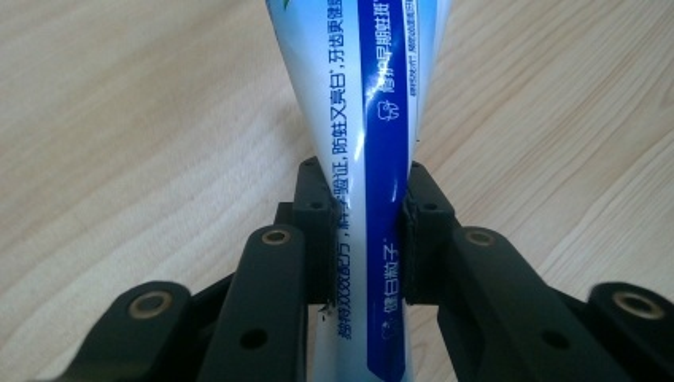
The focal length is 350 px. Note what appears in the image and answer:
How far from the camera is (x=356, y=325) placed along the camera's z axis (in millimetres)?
85

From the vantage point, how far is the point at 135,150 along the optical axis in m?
0.147

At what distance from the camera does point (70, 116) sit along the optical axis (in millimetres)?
146

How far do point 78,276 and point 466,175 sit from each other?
173mm

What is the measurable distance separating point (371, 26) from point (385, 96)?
1.7 cm

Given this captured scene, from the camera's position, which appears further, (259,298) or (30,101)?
(30,101)

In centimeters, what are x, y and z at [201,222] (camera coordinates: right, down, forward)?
(-5.8, 1.3, 14.7)

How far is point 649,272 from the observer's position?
169 millimetres

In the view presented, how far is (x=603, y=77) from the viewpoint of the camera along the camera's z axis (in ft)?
0.595

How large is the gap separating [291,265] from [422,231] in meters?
0.031

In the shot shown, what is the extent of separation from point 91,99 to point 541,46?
0.218m

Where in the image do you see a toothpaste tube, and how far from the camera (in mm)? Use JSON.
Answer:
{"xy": [374, 120], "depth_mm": 84}

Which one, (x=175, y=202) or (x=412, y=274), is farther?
(x=175, y=202)

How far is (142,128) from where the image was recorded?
0.488ft

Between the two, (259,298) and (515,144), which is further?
(515,144)

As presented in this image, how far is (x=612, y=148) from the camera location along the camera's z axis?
0.176m

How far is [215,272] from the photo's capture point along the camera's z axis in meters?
0.145

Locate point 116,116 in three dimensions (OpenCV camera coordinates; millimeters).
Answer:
(-95, -32, 148)
